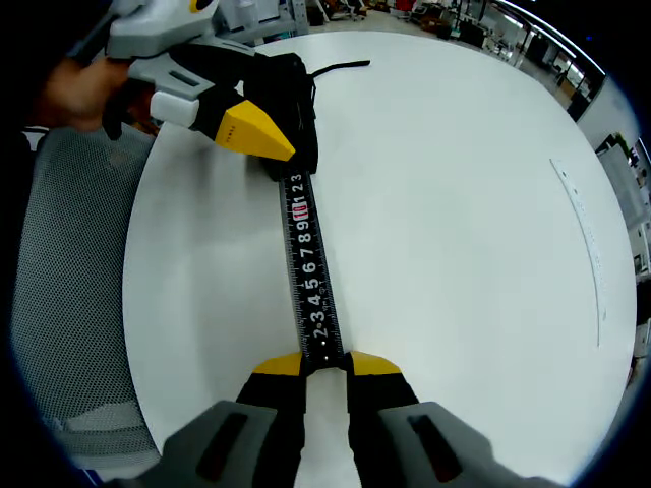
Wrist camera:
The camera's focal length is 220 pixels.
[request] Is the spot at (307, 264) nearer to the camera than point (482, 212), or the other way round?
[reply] the spot at (307, 264)
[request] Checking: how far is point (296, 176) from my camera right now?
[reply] 14.5 cm
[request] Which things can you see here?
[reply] Grippers, a tape measure, a white table, a mesh chair, a thin white ruler-like strip, a hand
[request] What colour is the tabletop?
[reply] White
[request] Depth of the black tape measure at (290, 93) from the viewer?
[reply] 10.6 cm
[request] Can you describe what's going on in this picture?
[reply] Two grippers with yellow tips are at work over a white round table, with a black tape measure pulled out between them.
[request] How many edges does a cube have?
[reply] Twelve
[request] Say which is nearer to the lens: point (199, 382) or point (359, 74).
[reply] point (199, 382)
